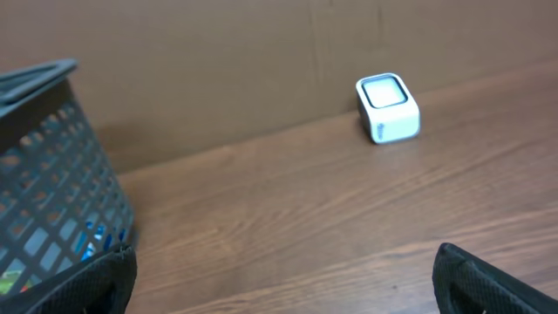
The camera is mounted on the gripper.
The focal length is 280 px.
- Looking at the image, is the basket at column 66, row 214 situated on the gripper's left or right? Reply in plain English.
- From the hand's current position, the basket at column 66, row 214 is to the left.
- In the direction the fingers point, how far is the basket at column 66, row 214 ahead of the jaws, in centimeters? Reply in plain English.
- Only counting the approach direction, the basket at column 66, row 214 is forward of the fingertip plane by 17.4 cm.
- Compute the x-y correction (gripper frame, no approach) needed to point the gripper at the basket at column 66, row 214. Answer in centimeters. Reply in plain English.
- The in-plane displacement from the gripper axis to the basket at column 66, row 214 amounts to 23.0 cm left and 11.5 cm down.
